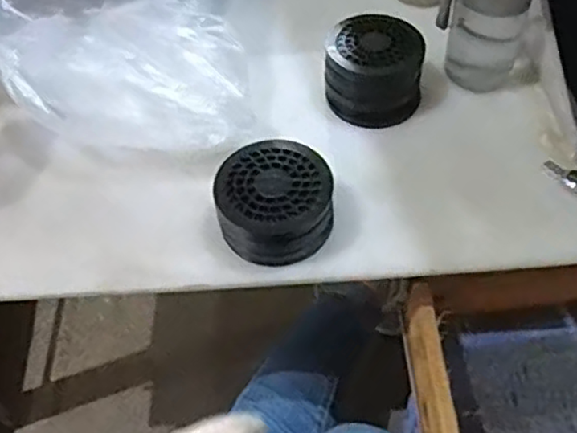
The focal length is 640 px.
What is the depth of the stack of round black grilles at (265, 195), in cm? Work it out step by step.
Edges: (275, 138), (275, 266)
Physical size ~ 11.0 cm
Apparent size = 266 - 138 = 128 px
Depth = focal length * physical size / apparent size = 640 * 11.0 / 128 = 55.0 cm
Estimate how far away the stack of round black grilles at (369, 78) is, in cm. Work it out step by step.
Edges: (374, 14), (375, 129)
Physical size ~ 11.9 cm
Apparent size = sqrt((375 - 374)**2 + (129 - 14)**2) = 115 px
Depth = focal length * physical size / apparent size = 640 * 11.9 / 115 = 66.2 cm
